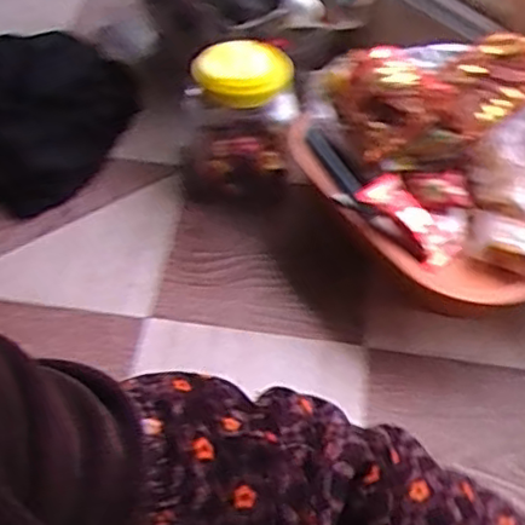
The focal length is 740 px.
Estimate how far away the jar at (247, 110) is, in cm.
79.3
